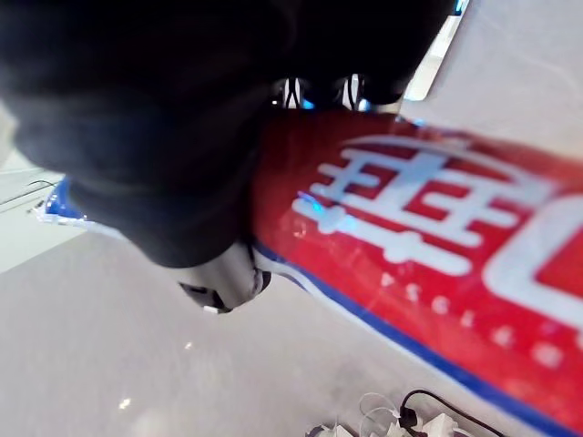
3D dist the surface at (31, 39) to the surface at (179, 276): 0.06 m
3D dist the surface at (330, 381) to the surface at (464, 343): 0.91 m
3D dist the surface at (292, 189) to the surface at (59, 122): 0.05 m
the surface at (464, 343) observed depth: 0.05 m
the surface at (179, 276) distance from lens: 0.08 m
